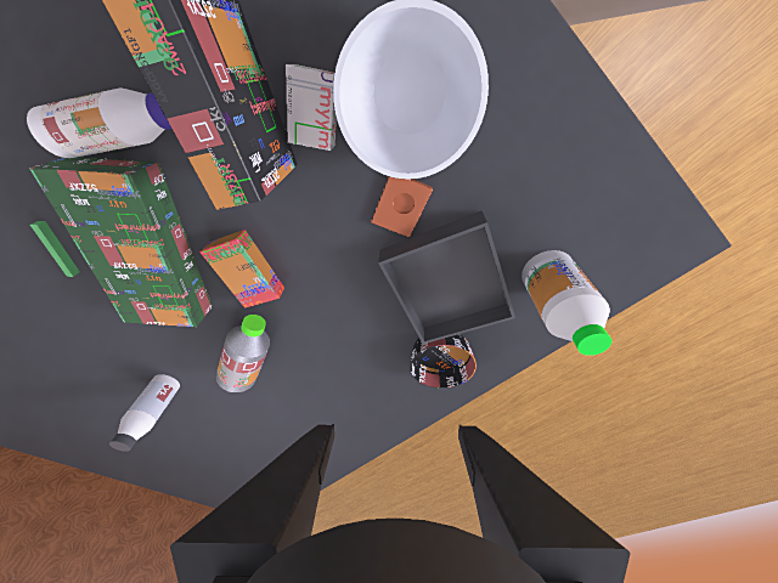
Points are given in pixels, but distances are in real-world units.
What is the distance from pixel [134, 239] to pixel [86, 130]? 4.4 in.
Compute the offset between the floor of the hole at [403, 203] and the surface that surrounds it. 0.2 in.
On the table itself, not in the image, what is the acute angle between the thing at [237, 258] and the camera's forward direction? 23°.
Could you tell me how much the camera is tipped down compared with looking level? 53°.
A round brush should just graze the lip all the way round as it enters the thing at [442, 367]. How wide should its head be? 3.8 in.
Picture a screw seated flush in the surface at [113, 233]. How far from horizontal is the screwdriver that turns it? 90°.
